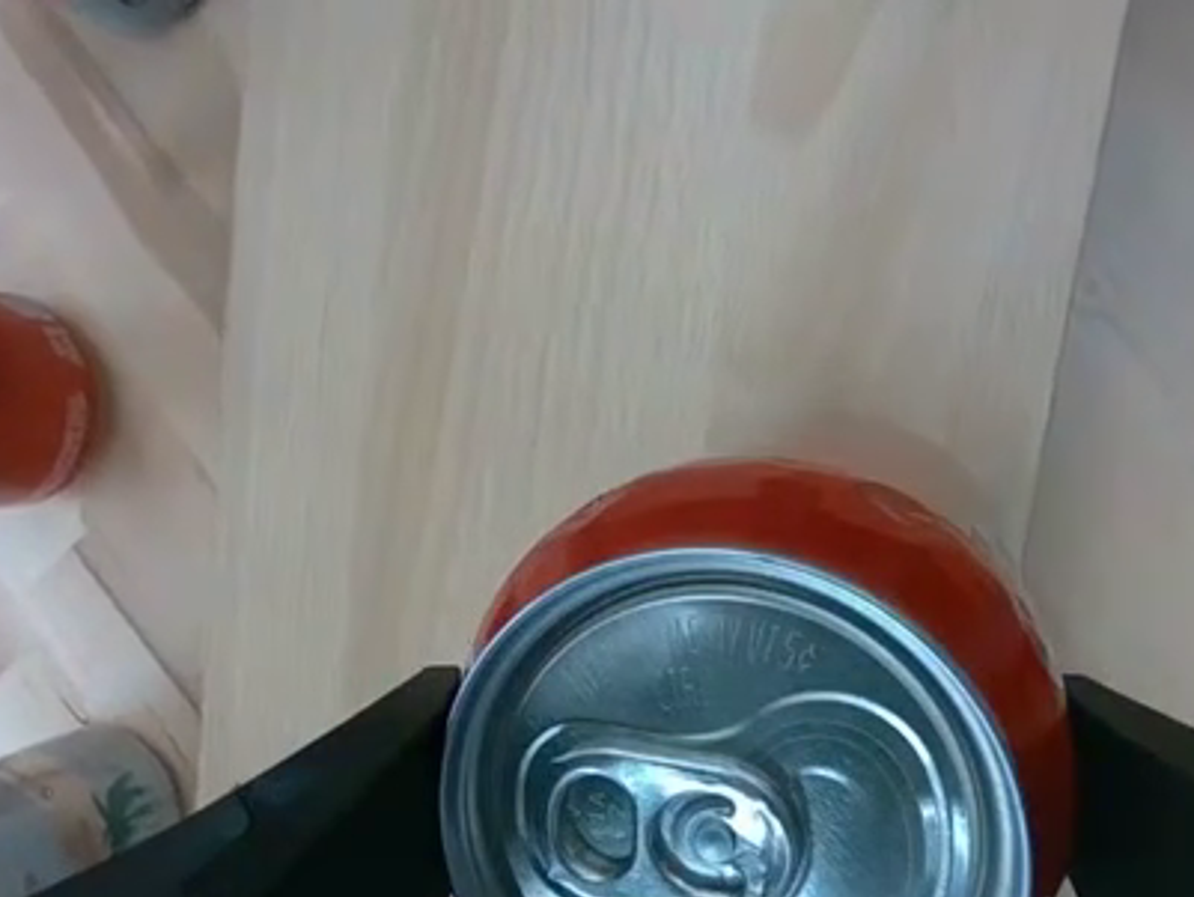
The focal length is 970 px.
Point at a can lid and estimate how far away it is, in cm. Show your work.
Position in the image: (736, 847)
Opposite edges: (445, 809), (1022, 809)
Size in the image = 1022 - 445 = 577 px
Physical size ~ 5.1 cm
Distance = focal length * physical size / size in the image = 970 * 5.1 / 577 = 8.6 cm
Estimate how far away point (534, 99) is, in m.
0.21
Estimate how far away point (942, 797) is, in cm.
8.0
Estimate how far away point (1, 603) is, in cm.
31.9
